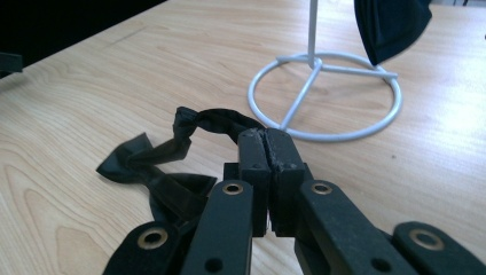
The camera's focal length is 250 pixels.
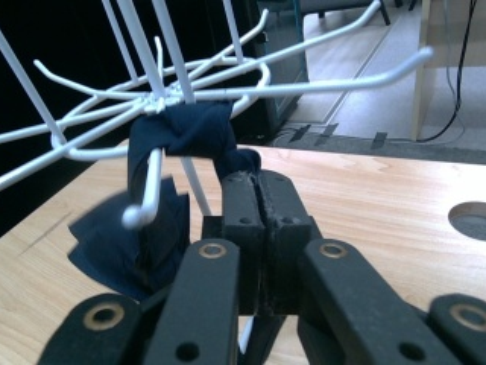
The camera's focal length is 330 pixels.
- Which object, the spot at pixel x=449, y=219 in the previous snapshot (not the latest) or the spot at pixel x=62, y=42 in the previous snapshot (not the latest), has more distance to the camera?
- the spot at pixel x=62, y=42 in the previous snapshot (not the latest)
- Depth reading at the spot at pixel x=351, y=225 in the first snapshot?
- 5.7 centimetres
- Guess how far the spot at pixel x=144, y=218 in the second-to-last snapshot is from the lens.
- 16.7 centimetres
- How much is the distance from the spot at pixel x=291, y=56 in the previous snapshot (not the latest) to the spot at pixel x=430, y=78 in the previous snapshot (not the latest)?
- 13.3 centimetres
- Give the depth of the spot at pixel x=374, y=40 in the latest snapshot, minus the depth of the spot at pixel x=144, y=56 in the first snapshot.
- 217.3 centimetres
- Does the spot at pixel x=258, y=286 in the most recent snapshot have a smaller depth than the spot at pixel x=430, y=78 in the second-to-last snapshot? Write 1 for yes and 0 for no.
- 1
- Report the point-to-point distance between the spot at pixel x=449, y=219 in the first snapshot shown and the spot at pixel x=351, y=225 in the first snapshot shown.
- 12.7 centimetres
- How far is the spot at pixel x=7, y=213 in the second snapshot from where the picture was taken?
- 102.0 centimetres
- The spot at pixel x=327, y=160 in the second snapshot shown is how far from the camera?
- 42.3 centimetres
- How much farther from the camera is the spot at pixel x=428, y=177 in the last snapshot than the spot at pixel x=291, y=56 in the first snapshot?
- 8.6 centimetres
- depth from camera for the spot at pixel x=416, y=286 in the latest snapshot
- 26.7 centimetres
